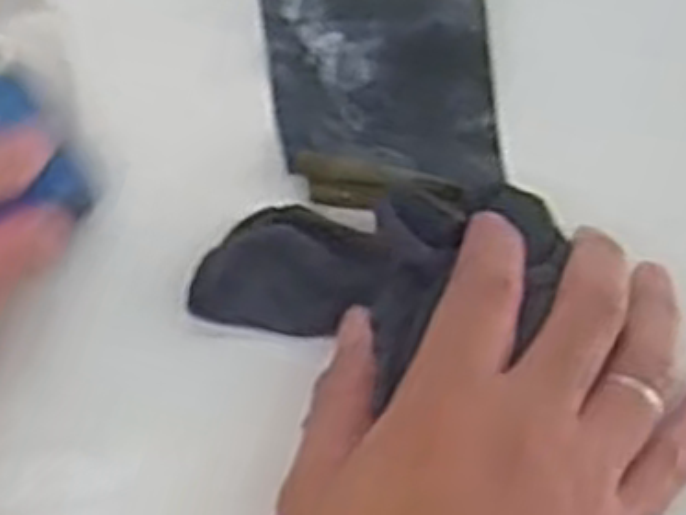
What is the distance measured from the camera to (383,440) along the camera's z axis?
1.213 ft

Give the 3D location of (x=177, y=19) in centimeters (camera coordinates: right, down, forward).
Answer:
(-5.7, -8.2, 47.6)

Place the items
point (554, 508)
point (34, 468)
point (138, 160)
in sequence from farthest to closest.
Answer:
point (138, 160) > point (34, 468) > point (554, 508)

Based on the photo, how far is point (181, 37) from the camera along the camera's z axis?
472mm

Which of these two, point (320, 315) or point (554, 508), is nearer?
point (554, 508)

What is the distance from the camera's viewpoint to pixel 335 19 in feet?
1.567

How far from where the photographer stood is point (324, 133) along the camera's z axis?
0.458 m

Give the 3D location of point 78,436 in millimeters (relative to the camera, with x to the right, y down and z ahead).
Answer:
(-80, 54, 406)

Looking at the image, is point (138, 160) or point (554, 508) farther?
point (138, 160)

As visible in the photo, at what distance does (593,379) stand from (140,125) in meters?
0.171

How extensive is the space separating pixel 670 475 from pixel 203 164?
17.4cm

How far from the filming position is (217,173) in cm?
44.4

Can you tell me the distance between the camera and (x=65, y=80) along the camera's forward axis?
1.503 ft

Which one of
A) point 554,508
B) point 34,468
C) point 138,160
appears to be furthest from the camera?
point 138,160

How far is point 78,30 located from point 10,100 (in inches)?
1.92

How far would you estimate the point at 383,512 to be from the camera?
1.186 ft

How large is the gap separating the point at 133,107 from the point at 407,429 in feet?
0.513

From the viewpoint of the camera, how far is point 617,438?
38.3 cm

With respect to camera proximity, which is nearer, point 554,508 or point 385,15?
point 554,508

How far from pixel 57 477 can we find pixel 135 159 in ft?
0.355

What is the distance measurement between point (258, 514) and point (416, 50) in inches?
6.71

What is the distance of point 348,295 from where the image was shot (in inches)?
16.42

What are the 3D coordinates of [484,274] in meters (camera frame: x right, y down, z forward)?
(0.039, 0.005, 0.382)
